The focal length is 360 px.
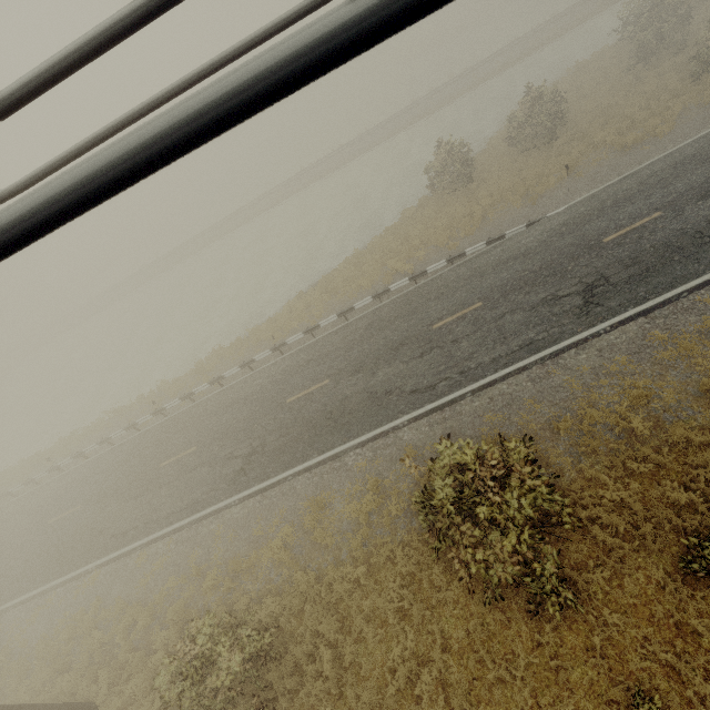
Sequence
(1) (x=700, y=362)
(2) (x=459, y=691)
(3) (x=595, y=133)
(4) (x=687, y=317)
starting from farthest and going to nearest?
1. (3) (x=595, y=133)
2. (4) (x=687, y=317)
3. (1) (x=700, y=362)
4. (2) (x=459, y=691)

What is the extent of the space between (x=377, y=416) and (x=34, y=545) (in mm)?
19038

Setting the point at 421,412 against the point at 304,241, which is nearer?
the point at 421,412

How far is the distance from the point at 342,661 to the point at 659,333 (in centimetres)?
1308

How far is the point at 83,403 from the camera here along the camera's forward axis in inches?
1163

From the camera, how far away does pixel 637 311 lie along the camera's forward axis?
457 inches

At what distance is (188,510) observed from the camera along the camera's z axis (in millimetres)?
14805

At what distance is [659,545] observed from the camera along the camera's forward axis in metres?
7.46

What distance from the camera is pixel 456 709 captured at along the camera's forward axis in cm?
736

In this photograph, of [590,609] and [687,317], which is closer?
[590,609]

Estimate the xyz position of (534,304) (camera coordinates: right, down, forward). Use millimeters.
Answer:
(6857, -1932, 13586)

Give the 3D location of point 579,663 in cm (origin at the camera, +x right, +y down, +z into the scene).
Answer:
(452, 622, 714)

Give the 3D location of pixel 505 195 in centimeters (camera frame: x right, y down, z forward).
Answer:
(830, -879, 1959)

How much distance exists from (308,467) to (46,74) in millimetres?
13202

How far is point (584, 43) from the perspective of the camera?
31328mm

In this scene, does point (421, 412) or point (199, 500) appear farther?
point (199, 500)

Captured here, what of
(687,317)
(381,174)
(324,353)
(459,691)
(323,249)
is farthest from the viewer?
(381,174)

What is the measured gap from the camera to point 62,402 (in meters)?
32.0

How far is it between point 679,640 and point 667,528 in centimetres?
207

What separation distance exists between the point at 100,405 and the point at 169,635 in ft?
72.4

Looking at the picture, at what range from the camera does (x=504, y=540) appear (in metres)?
6.94
